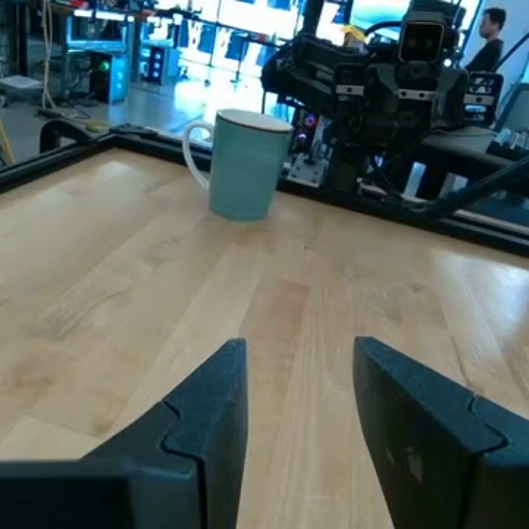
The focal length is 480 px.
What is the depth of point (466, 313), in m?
0.497
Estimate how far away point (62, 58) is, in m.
4.539
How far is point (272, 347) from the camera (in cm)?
37.3
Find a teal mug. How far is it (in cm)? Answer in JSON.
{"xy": [252, 134], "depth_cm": 54.0}
